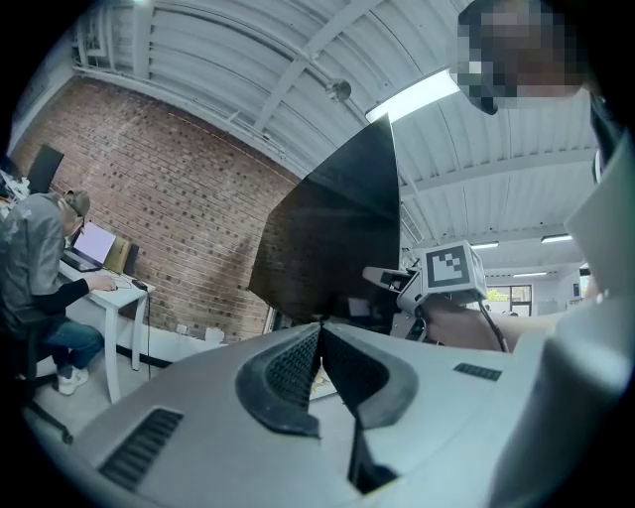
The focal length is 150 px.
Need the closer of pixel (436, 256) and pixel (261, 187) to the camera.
Pixel (436, 256)
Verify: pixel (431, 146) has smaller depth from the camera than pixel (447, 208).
Yes
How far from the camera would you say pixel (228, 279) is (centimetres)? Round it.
About 131cm
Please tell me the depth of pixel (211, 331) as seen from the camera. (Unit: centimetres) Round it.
About 115cm
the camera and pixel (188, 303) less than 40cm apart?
No
